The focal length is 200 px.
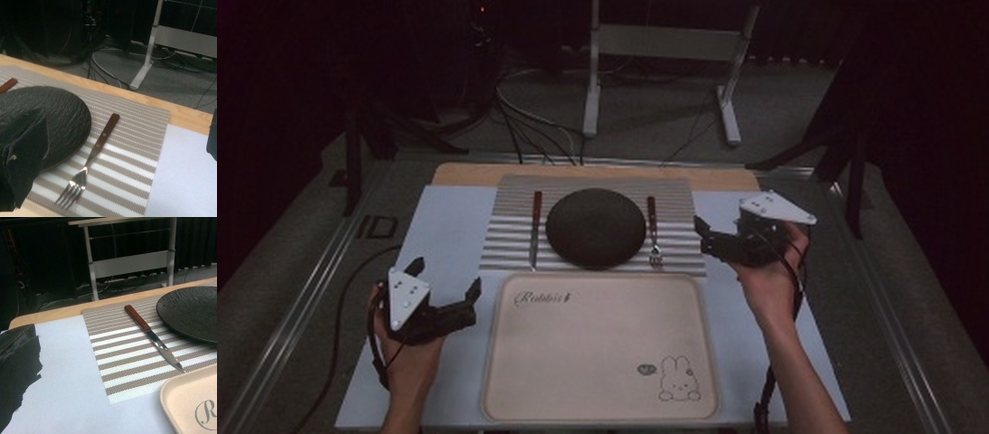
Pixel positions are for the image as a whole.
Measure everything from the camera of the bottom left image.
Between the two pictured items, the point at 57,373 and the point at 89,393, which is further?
the point at 57,373

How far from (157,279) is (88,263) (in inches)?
36.18

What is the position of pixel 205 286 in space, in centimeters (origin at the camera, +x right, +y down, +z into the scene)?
(21.8, -8.6, 42.9)

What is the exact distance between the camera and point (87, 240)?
1.550 meters

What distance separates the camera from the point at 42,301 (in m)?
2.047

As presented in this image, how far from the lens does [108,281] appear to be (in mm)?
2209

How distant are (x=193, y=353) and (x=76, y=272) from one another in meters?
1.891

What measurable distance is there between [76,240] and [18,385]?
1.982 m

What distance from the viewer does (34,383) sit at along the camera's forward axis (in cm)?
27.4

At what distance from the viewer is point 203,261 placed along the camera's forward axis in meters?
2.414

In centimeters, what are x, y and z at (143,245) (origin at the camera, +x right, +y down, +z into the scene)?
(36.8, -84.3, 205.4)

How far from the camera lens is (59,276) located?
171.7 centimetres

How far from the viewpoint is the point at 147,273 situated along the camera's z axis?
2320 millimetres

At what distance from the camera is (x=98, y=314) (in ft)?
1.386

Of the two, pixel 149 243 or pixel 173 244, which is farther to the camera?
pixel 149 243

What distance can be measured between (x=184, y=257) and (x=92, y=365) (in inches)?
93.98

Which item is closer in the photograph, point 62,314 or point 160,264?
point 62,314
